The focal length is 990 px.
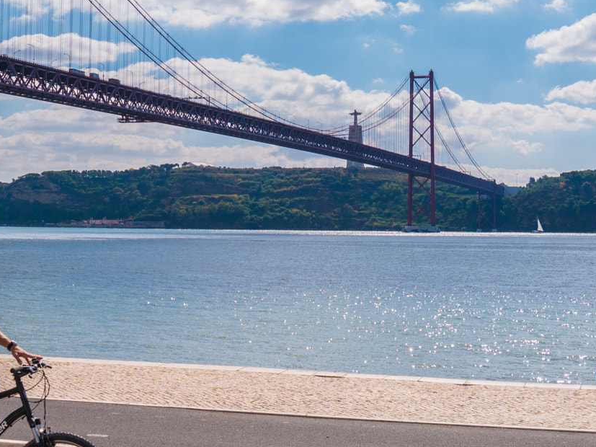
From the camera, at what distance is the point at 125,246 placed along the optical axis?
78.2m

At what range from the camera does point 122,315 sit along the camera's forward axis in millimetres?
26340

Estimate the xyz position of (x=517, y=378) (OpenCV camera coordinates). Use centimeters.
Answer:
(363, 259, 1741)

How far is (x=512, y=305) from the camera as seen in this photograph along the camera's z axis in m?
33.9

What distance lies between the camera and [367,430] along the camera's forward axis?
27.1ft

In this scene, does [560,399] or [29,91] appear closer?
[560,399]

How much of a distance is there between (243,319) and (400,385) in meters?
15.1

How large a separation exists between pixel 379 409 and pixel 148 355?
9.63 metres

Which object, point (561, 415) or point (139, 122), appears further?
point (139, 122)

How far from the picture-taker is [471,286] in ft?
141

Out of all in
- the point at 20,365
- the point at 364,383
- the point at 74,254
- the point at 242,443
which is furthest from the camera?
the point at 74,254

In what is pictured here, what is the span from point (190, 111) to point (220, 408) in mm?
65024

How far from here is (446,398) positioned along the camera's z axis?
1064 centimetres

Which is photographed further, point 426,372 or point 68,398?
point 426,372

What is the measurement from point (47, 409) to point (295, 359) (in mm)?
10246

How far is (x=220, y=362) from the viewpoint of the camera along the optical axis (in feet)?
58.2

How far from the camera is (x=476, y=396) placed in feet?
35.5

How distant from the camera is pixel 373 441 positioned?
781 centimetres

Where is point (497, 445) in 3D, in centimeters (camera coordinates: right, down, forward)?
(148, 166, 782)

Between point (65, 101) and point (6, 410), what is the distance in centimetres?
5837

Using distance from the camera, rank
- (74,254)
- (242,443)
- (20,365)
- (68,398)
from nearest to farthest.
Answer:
1. (20,365)
2. (242,443)
3. (68,398)
4. (74,254)

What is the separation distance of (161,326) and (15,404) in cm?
1502

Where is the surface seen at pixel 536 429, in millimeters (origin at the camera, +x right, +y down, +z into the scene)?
(1937, 1684, 8591)
